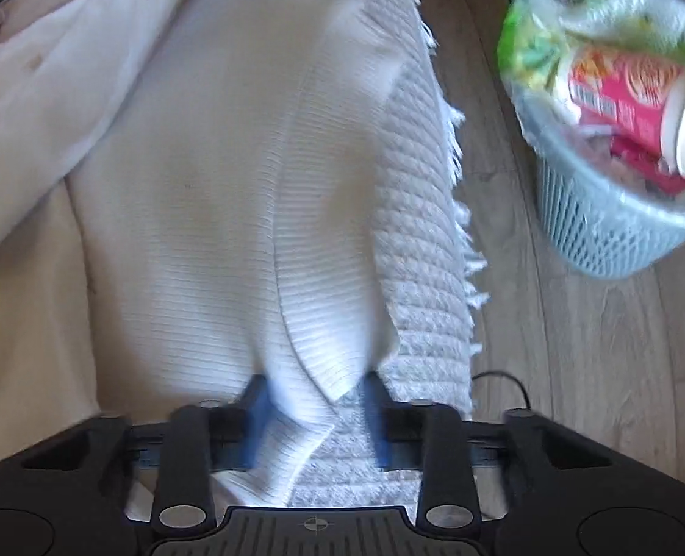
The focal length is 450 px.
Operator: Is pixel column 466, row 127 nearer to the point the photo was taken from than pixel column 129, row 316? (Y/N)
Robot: N
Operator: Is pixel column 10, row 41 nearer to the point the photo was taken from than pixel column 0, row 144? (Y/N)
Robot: N
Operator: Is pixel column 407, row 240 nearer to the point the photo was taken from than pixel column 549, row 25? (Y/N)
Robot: Y
